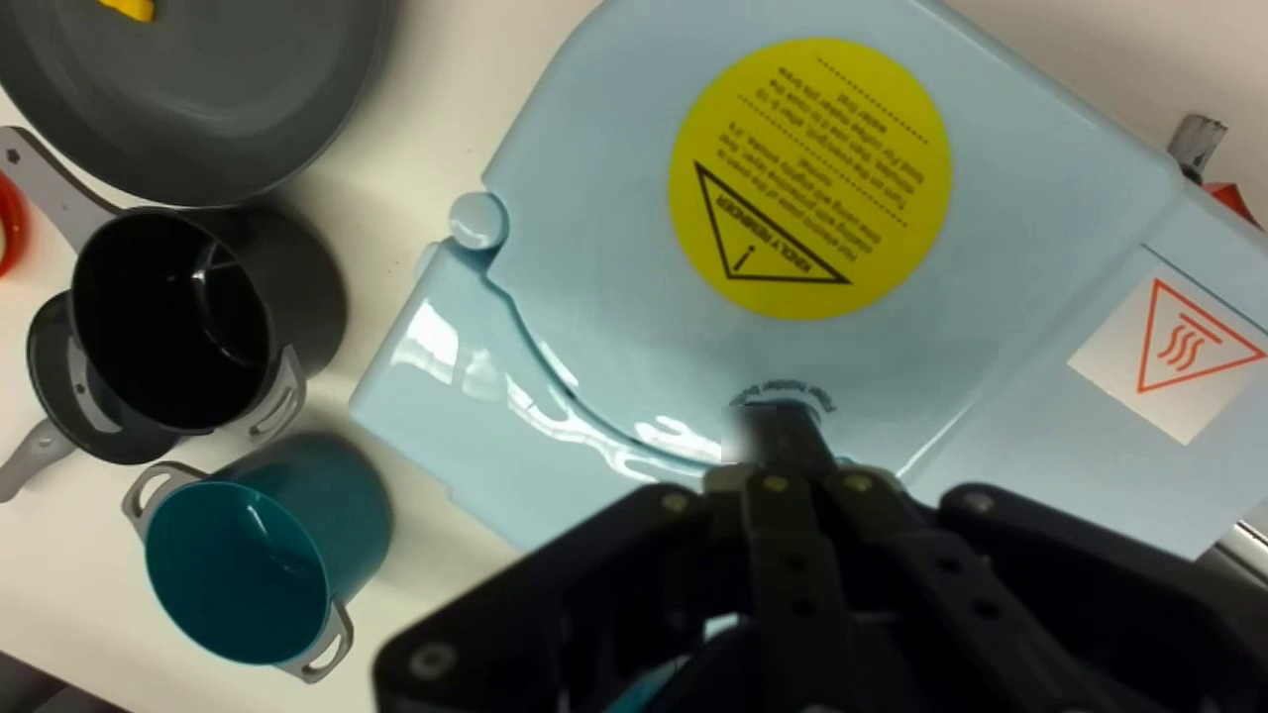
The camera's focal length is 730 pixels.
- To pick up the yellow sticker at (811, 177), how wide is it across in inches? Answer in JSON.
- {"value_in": 2.6}
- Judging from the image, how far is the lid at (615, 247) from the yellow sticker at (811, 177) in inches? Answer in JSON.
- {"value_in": 2.0}
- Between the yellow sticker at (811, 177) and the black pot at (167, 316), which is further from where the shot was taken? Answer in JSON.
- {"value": "black pot"}
